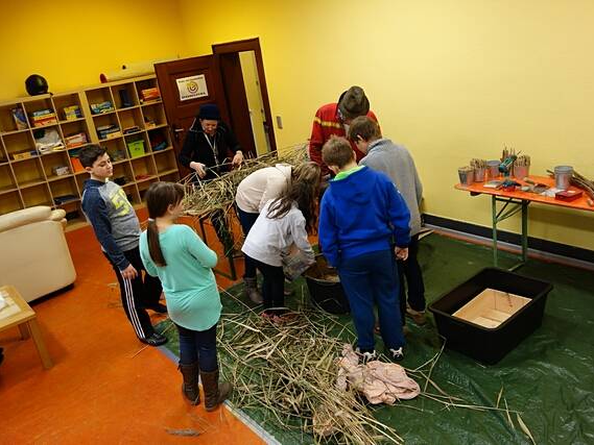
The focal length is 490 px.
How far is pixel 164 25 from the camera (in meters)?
7.55

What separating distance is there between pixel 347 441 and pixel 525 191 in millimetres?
2229

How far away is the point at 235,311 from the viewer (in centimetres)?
388

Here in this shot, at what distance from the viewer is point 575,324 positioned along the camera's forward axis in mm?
3104

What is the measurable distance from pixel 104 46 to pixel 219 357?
550cm

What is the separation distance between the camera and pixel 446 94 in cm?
432

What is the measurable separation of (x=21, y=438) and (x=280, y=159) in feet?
9.53

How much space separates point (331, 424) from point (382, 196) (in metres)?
1.18

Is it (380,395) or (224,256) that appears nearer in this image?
(380,395)

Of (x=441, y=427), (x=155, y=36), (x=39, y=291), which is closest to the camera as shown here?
(x=441, y=427)

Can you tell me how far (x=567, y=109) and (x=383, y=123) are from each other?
5.83ft

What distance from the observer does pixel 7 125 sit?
641 cm

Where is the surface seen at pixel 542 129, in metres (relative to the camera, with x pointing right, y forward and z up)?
(1.87, 3.76, 0.71)

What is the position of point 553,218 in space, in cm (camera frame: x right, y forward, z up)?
(205, 393, 3)

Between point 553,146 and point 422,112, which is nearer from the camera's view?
point 553,146

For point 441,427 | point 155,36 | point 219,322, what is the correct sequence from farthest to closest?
1. point 155,36
2. point 219,322
3. point 441,427

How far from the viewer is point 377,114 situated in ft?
16.5

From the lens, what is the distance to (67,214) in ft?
22.7

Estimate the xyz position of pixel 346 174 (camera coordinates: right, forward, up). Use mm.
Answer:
(248, 2495, 243)

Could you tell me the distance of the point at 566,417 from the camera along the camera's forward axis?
2409mm

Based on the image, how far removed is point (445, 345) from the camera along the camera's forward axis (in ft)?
9.89

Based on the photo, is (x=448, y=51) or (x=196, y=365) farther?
(x=448, y=51)

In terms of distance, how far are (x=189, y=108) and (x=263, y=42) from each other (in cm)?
139
